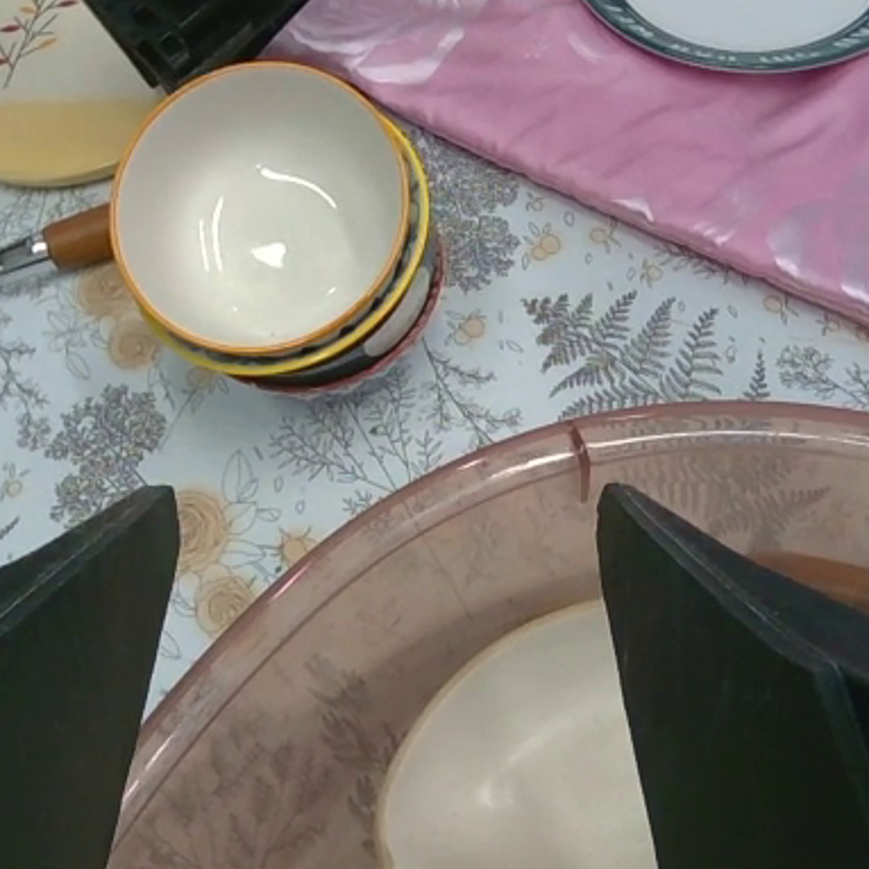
If the small bowl at [259, 200] were pushed a little toward the left edge of the frame, would it get farther from the centre?
1. no 2. yes
2
Pulling the small bowl at [259, 200] to centre it in the picture: is the leading edge its right or left side?
1. left 2. right
2
